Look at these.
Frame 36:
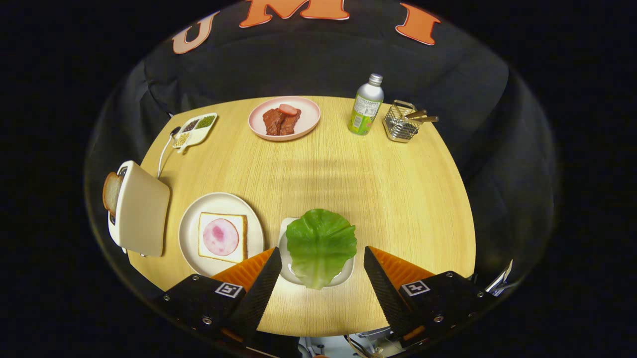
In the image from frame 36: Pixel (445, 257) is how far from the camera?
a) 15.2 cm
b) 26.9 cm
b
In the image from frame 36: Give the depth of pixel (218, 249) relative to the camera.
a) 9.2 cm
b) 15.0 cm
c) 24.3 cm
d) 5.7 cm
c
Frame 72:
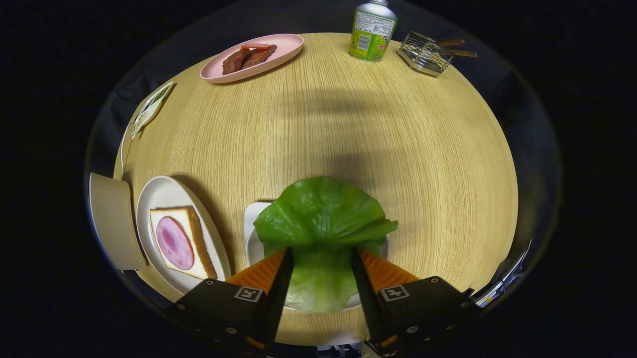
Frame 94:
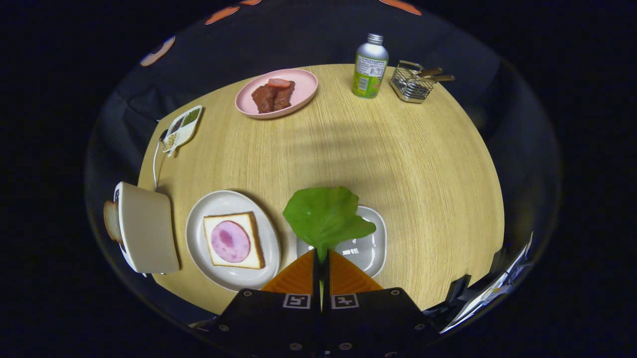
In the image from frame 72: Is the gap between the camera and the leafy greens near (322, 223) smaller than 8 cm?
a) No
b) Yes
a
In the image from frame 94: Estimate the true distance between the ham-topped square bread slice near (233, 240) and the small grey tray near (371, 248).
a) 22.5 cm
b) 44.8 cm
a
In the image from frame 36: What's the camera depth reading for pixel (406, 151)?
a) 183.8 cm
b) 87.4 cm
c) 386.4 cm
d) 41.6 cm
d
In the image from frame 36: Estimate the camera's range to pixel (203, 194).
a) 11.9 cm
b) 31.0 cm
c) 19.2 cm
b
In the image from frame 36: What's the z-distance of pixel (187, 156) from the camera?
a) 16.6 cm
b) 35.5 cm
b
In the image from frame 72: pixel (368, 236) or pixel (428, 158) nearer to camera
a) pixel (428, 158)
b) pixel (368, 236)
b
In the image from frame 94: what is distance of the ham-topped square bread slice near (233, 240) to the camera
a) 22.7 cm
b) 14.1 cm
a
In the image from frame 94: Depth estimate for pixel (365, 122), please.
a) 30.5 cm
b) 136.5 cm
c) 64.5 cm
a
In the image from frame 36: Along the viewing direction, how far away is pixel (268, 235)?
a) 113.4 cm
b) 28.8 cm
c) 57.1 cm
b
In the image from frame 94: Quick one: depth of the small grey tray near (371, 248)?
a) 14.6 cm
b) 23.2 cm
b
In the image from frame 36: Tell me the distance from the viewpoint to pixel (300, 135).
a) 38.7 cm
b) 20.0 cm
a
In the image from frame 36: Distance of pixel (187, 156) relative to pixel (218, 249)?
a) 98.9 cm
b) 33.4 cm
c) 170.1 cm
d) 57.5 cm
b
